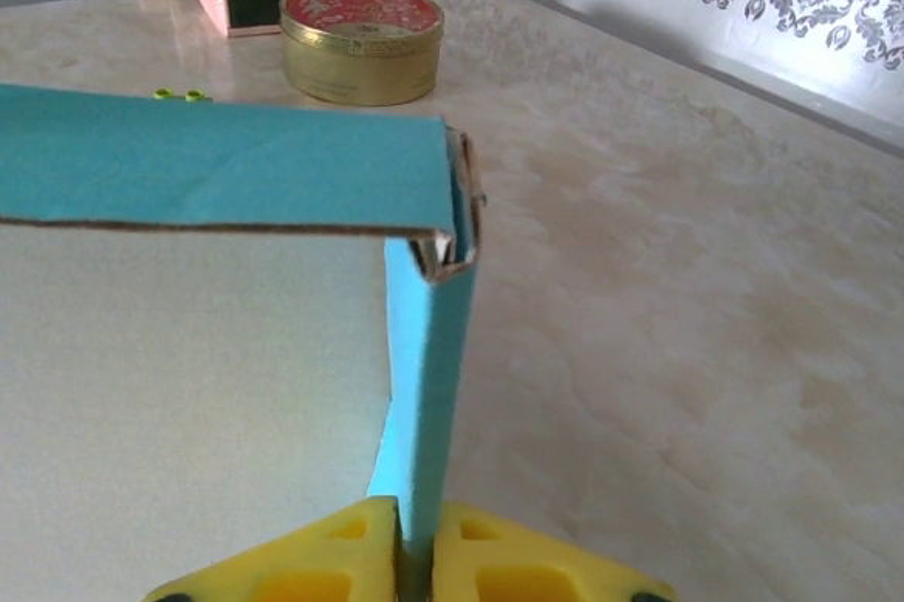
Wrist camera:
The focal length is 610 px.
The horizontal and vertical correction to target the round tin at (362, 39) is 2.4 cm to the left and 5.8 cm up.
Looking down the gripper's axis, the fingertips are behind the round tin at (362, 39) by 28.9 cm.
